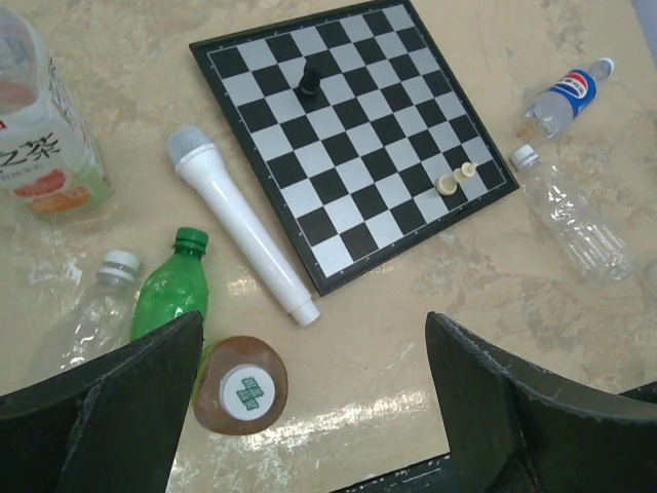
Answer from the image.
Q1. In which direction, left or right, would the bottle at (x=175, y=292) travel across the frame if it were taken away from the middle?
A1. left

Q2. Does the left side of the frame lie nearer to the bottle at (x=175, y=292) than the right side does?
A2. yes

Q3. Suppose we store range-from-camera for the bottle at (x=175, y=292) and the white cap at (x=247, y=390). Which gets the maximum of the two ranges, the white cap at (x=247, y=390) or the bottle at (x=175, y=292)?
A3. the bottle

Q4. If the camera may only move in a straight line, which of the bottle at (x=175, y=292) or the white cap at (x=247, y=390) is the shorter trip to bump?
A4. the white cap

Q5. Suppose the image is rotated 180 degrees. Which of the bottle at (x=175, y=292) or the white cap at (x=247, y=390) would end up nearer the bottom edge?
A5. the bottle

